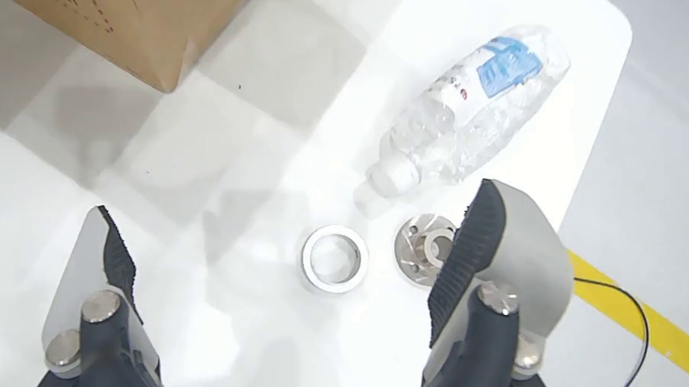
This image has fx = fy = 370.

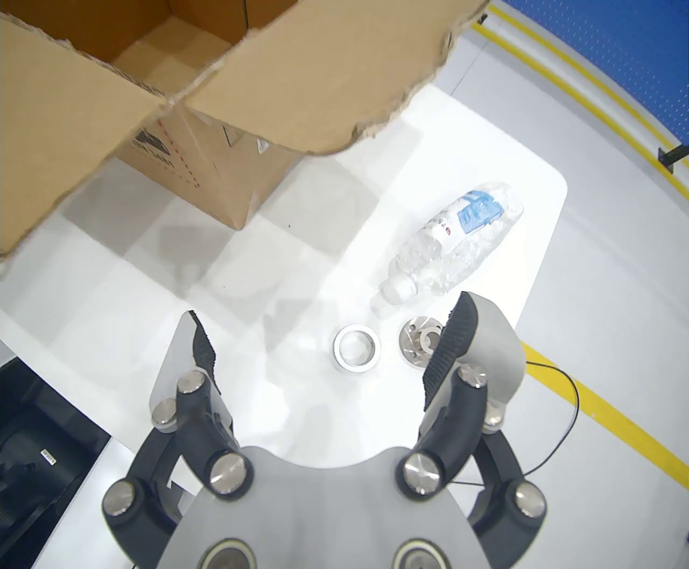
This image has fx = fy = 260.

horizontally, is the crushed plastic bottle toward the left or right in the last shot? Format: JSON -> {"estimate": "right"}
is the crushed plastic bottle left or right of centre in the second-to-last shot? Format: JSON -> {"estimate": "right"}
